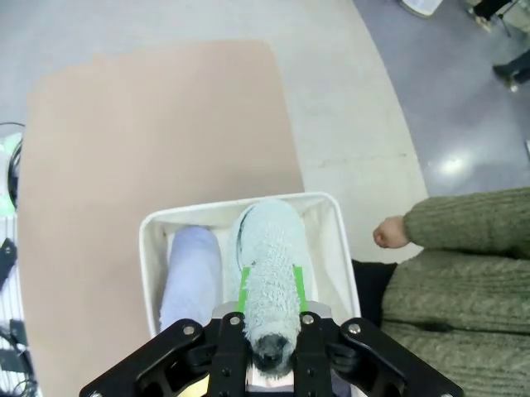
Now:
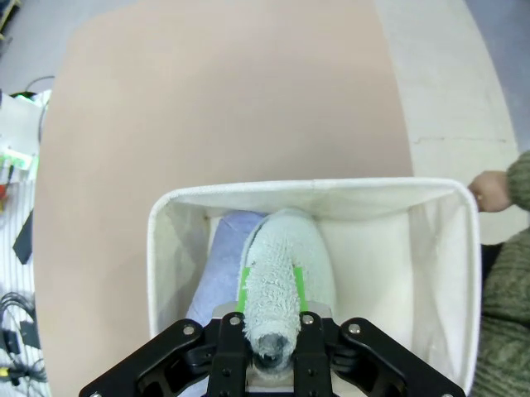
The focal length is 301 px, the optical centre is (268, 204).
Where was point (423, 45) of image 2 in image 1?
[327, 78]
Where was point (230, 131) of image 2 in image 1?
[175, 172]
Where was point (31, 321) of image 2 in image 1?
[8, 347]
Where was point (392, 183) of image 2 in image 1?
[284, 199]
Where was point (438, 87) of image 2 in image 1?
[341, 114]
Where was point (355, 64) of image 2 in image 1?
[261, 117]
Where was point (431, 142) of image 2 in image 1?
[336, 164]
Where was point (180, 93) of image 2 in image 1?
[135, 144]
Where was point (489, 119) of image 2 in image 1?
[389, 137]
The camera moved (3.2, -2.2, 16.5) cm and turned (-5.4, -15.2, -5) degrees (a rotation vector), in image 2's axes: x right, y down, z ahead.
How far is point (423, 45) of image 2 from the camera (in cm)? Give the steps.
Same point in image 1: (327, 78)
Lens distortion: too large to triangulate
Depth ≈ 126.3 cm
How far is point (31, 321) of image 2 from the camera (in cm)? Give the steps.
Same point in image 1: (8, 347)
Lens distortion: too large to triangulate
Depth ≈ 51.8 cm
